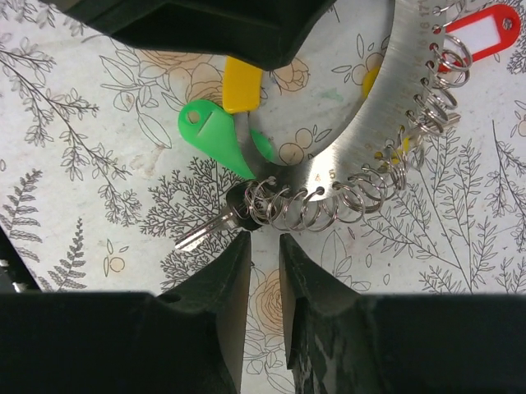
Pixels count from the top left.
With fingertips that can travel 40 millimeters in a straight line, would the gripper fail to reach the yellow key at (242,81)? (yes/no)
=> Yes
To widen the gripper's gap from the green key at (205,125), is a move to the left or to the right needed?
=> right
